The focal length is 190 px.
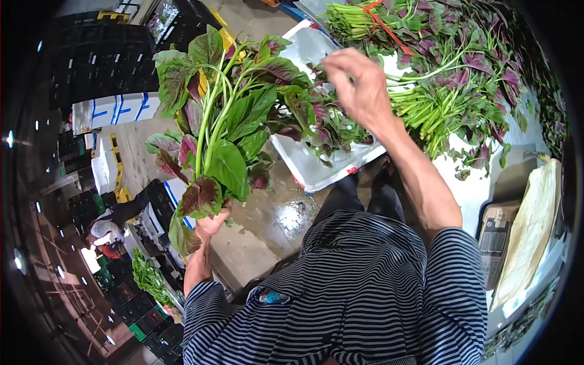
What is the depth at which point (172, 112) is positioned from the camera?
0.709 ft

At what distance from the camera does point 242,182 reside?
241 millimetres

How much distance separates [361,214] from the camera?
421 mm

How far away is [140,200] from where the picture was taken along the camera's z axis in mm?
1779

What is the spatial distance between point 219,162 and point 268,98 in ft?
0.395

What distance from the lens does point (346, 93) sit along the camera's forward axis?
20.6 cm

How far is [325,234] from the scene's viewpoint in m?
0.419

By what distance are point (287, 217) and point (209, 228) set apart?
123.4 centimetres

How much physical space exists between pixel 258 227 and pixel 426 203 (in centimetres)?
162.3

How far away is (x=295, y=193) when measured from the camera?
4.831 feet

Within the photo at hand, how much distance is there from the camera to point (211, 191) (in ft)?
0.814

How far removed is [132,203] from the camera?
2.135 meters

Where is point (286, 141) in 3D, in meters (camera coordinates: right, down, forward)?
(-0.003, -0.186, 0.794)

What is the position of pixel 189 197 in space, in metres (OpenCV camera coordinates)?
(-0.124, 0.015, 0.217)

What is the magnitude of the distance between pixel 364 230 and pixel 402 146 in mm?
230

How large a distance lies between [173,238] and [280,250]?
1571 millimetres

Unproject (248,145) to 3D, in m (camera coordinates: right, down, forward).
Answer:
(-0.057, -0.058, 0.269)
